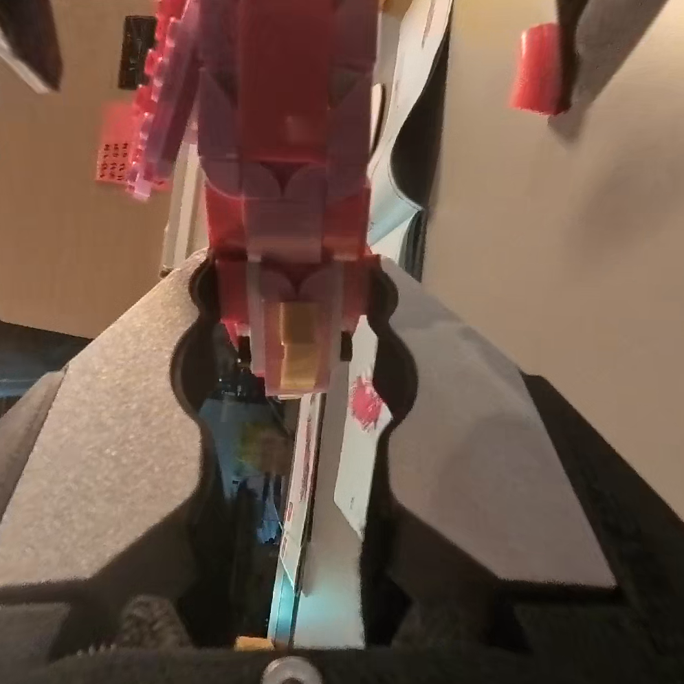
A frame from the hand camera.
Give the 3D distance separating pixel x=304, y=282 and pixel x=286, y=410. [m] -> 3.149
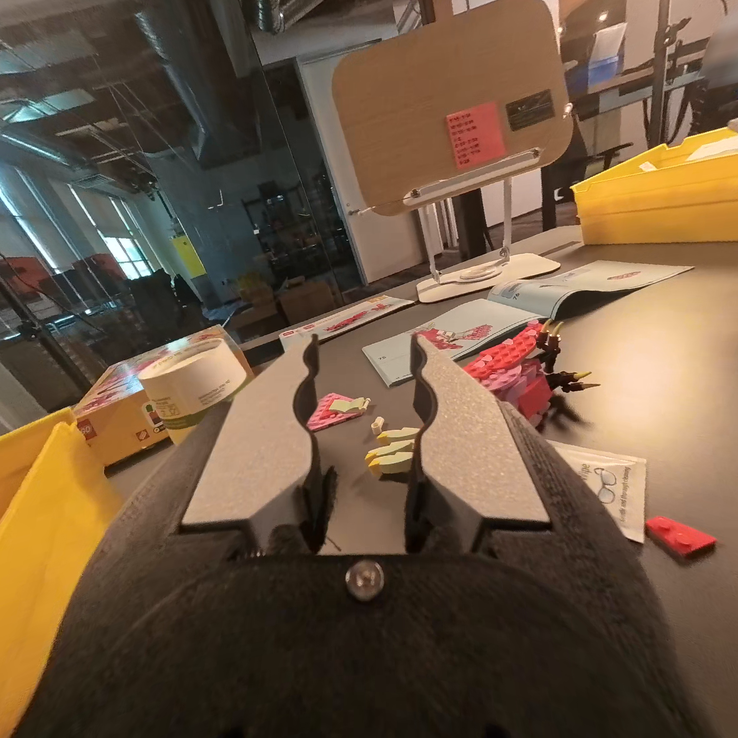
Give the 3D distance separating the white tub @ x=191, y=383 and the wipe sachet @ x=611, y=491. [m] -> 0.258
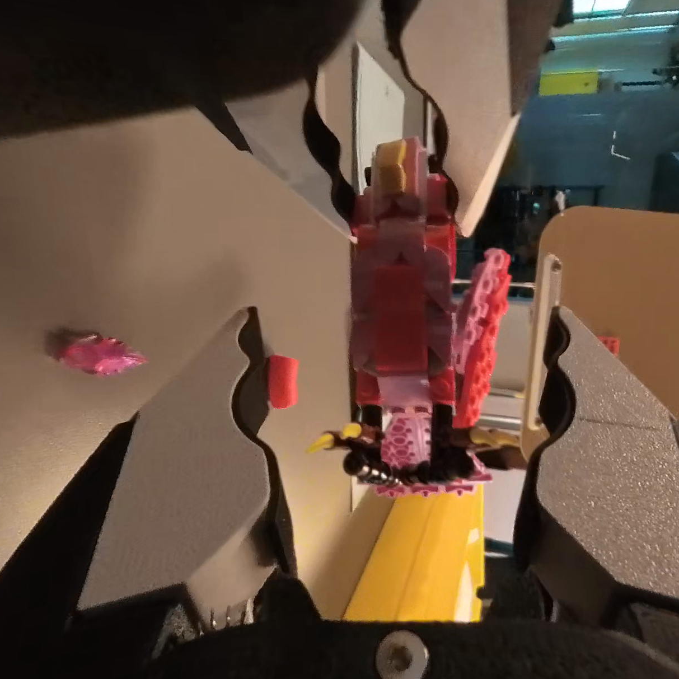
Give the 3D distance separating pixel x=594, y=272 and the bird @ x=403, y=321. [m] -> 0.483
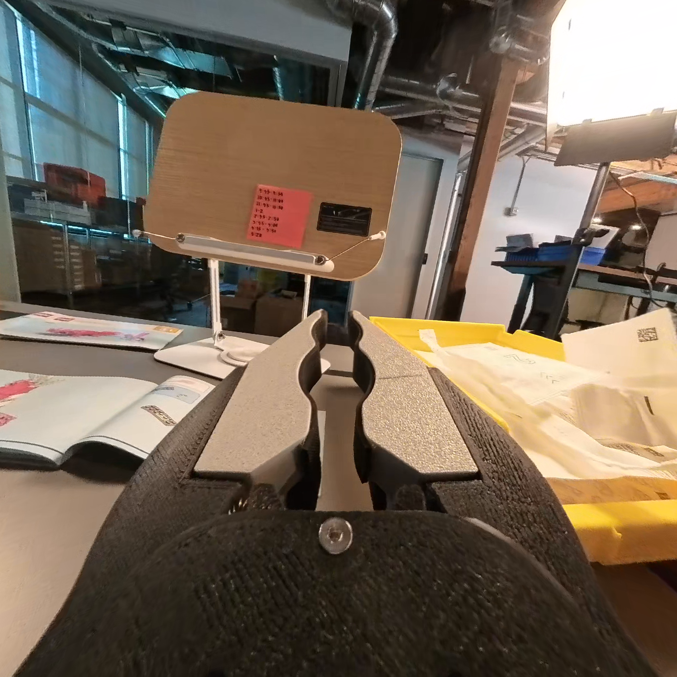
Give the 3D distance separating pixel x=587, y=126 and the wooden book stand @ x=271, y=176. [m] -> 0.669
